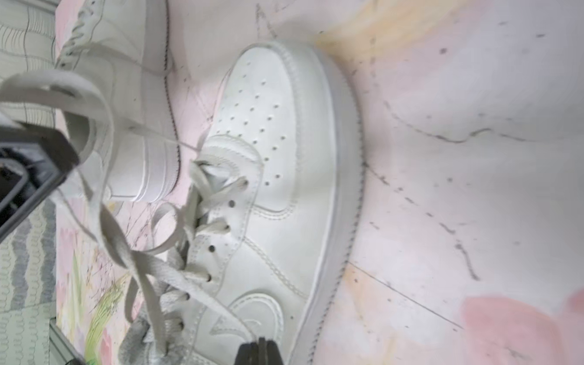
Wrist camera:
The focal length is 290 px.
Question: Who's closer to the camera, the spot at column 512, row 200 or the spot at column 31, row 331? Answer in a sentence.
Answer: Of the spot at column 512, row 200 and the spot at column 31, row 331, nearest the camera position is the spot at column 512, row 200.

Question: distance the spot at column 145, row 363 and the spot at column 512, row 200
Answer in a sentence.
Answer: distance from the spot at column 145, row 363 to the spot at column 512, row 200 is roughly 19.0 cm

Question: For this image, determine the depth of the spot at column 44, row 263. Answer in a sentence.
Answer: The picture puts the spot at column 44, row 263 at a depth of 63.4 cm.

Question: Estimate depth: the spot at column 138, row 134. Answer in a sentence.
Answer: The distance between the lens and the spot at column 138, row 134 is 27.6 cm.

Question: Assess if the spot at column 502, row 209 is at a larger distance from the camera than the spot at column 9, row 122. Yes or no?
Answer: yes

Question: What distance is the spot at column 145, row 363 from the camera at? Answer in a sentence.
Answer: In this image, the depth of the spot at column 145, row 363 is roughly 13.7 cm.

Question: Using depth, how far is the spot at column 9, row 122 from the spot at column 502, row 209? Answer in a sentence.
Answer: The spot at column 9, row 122 and the spot at column 502, row 209 sit about 21.1 cm from each other.

